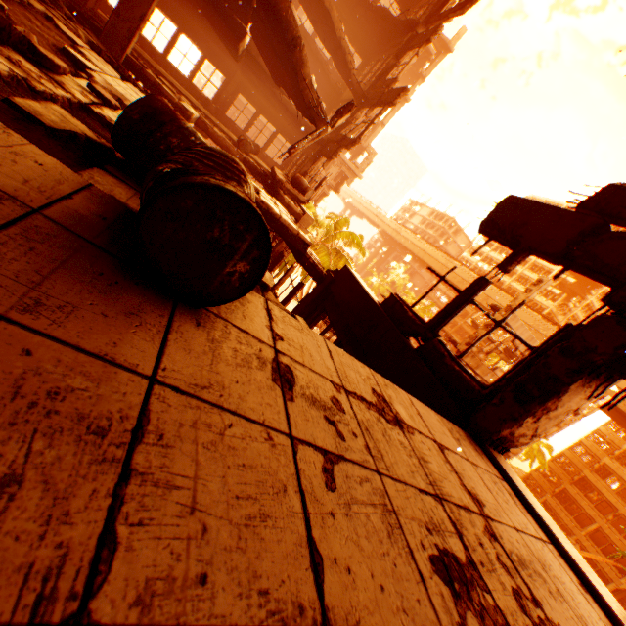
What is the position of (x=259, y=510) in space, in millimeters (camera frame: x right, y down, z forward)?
(-148, 548, 870)

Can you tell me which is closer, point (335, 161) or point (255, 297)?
point (255, 297)

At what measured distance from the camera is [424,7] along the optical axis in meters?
15.6

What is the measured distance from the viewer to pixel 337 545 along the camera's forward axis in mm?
978

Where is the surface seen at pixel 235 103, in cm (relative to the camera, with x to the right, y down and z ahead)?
(-709, -1914, 2855)

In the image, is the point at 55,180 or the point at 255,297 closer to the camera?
the point at 55,180

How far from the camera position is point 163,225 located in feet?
3.79

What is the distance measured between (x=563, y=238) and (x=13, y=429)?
17.7 ft

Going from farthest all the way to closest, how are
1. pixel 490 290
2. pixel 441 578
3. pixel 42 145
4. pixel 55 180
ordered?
pixel 490 290
pixel 42 145
pixel 55 180
pixel 441 578

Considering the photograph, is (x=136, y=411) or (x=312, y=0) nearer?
(x=136, y=411)

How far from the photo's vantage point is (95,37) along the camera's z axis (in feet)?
26.1

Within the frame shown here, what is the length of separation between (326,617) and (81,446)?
28.2 inches

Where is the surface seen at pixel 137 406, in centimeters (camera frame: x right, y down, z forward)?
(-47, 25, 84)

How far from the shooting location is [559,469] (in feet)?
158

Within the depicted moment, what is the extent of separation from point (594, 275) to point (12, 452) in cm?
502

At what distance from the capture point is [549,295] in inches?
2175

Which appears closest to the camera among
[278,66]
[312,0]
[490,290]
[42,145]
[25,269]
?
[25,269]

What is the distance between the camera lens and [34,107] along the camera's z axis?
2.00 m

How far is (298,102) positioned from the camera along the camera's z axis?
26.2 ft

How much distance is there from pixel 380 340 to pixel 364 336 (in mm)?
438

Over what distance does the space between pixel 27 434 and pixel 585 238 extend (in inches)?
212

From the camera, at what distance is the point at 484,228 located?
5223 mm

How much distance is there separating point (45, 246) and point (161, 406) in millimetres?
672
